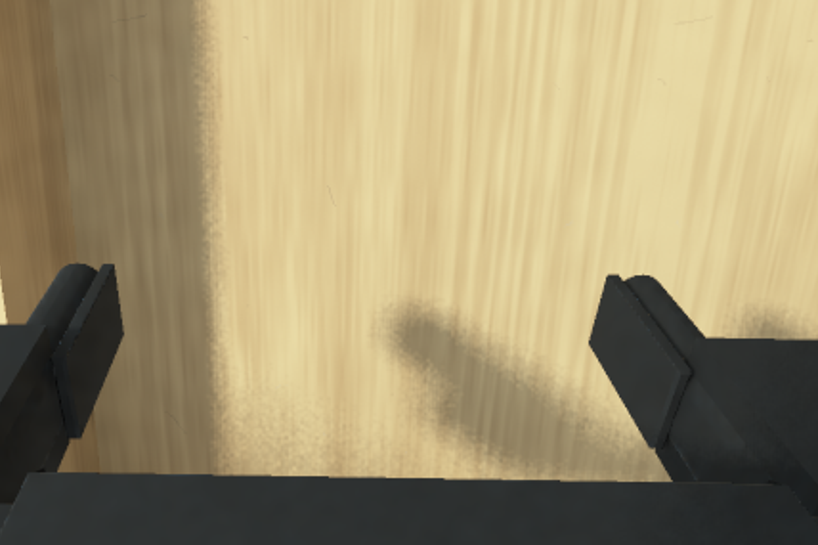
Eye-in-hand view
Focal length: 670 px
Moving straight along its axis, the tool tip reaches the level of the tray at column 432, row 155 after 67 millimetres.
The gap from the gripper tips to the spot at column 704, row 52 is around 119 millimetres.
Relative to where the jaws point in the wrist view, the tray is 3 millimetres up.
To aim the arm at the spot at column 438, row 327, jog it 28 millimetres right and 47 millimetres down.
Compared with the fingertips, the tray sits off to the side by 24 millimetres right.
